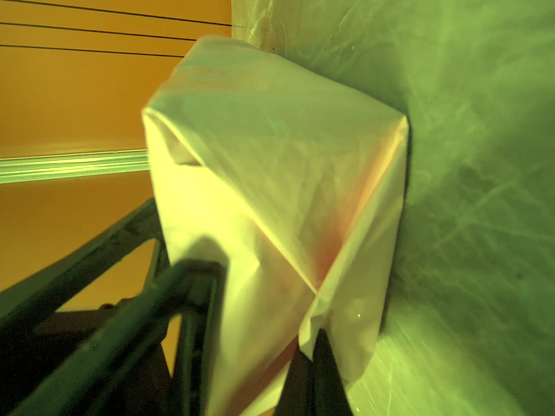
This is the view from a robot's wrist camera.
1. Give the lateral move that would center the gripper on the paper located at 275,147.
Close to 0.4 in to the left.
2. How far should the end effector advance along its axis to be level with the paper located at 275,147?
That'd be 0.3 in.
